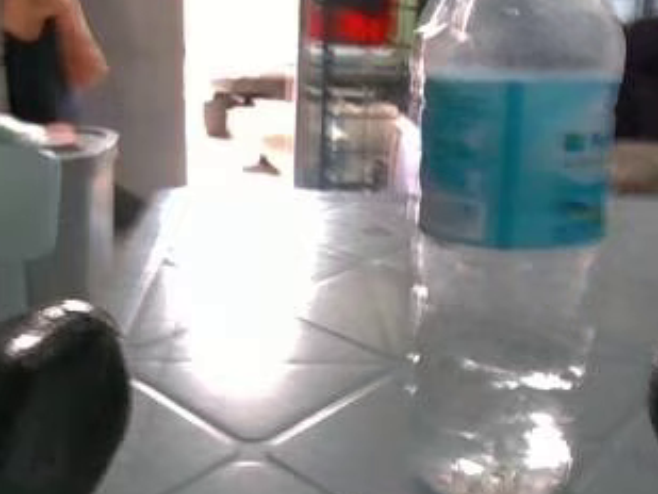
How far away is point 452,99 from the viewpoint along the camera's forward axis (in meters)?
0.286

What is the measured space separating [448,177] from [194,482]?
0.474 ft

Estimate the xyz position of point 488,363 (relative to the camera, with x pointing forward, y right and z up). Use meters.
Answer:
(0.298, 0.056, -0.040)

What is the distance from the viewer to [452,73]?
0.285m

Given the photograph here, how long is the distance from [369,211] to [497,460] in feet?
1.403

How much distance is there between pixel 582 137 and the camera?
280mm

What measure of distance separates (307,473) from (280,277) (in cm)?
23.6

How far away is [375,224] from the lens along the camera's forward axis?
2.247ft

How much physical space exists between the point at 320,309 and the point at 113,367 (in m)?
0.405

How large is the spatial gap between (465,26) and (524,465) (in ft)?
0.505

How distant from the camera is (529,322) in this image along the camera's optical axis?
0.295 m

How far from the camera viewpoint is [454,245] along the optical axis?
0.294 m

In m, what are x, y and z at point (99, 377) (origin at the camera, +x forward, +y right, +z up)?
(0.091, -0.024, -0.014)

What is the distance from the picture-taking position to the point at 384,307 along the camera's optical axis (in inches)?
19.97

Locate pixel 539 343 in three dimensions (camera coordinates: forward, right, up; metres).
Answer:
(0.298, 0.073, -0.034)

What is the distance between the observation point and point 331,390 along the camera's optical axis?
396mm

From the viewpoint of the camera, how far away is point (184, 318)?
1.580ft

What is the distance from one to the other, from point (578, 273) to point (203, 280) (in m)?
0.297
